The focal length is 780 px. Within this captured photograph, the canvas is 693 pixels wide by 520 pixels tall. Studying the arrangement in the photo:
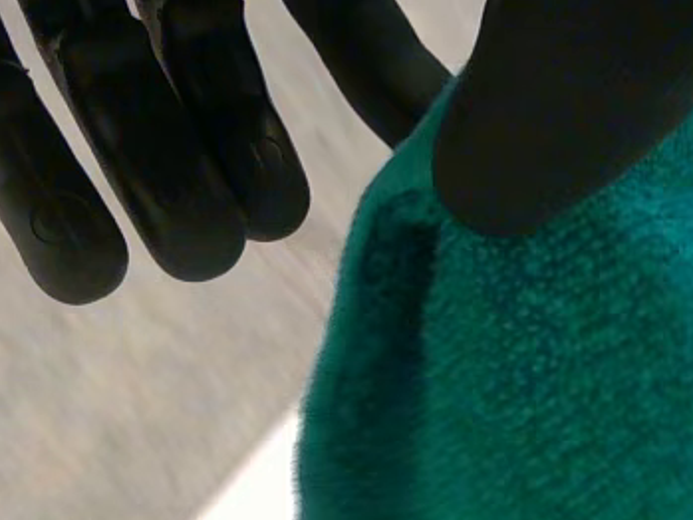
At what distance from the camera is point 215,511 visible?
0.618 metres

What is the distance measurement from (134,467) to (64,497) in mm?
57

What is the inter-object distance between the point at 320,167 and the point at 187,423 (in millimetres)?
248

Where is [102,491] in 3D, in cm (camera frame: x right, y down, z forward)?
(-19.3, 18.3, 59.5)

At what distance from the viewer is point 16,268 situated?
0.567 metres

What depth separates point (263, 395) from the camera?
660 millimetres

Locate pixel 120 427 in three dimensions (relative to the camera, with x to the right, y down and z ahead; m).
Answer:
(-0.180, 0.133, 0.602)

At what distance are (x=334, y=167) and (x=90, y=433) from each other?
0.306 m

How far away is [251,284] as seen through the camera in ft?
2.152

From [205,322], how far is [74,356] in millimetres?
109

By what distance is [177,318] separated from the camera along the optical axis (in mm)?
626

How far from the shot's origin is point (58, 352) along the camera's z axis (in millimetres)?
581

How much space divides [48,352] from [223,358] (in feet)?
0.464

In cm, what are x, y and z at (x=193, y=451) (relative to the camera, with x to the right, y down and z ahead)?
(-12.7, 15.8, 63.0)

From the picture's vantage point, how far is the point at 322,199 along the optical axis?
2.258 feet

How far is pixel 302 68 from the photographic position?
2.234 ft

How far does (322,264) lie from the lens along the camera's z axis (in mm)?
687
